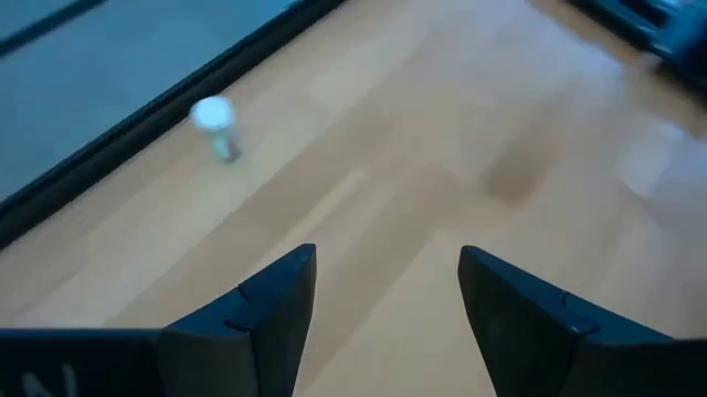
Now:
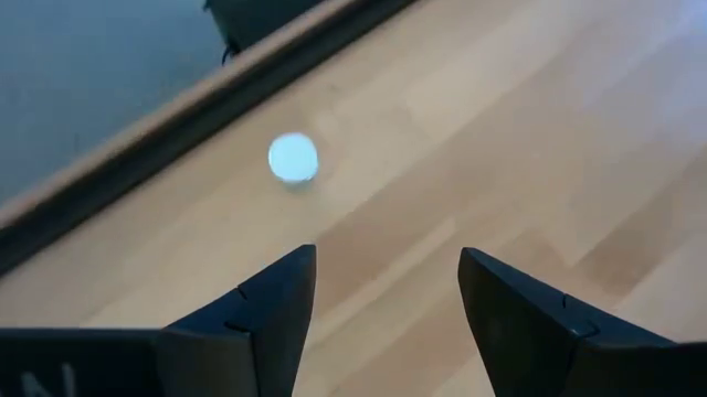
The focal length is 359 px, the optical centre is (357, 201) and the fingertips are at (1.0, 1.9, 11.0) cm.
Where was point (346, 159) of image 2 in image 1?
[265, 134]
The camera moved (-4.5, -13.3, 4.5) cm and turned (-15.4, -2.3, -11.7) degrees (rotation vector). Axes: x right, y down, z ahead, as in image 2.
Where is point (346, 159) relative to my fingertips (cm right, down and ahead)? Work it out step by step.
Match in image 1: (265, 134)
Lens distortion: small
With the camera's turn undone = (265, 134) rotated by (15.4, 2.3, 11.7) degrees = (299, 10)
Parallax in y = 10 - 159 = -149 px
Pixels from centre = 10 - 201 = -191 px
Depth = (focal length · move down - pixels from centre · move ahead) / parallax = (359 · (-13.3) - (-191) · 4.5) / (-149) = (-4774.7 - (-859.5)) / (-149) = -3915.2 / (-149) = 26.3 cm
Right of the camera = (x - centre x) · depth / focal length = (346 - 357) · 26.3 / 359 = -0.8 cm
Down from the camera = (y - centre y) · depth / focal length = (159 - 201) · 26.3 / 359 = -3.1 cm
From the fingertips = (right, down, depth) - fingertips = (-0.8, -3.1, 26.3) - (1.0, 1.9, 11.0) = (-1.8, -5.0, 15.3) cm
Would the fingertips close on that exact spot? no
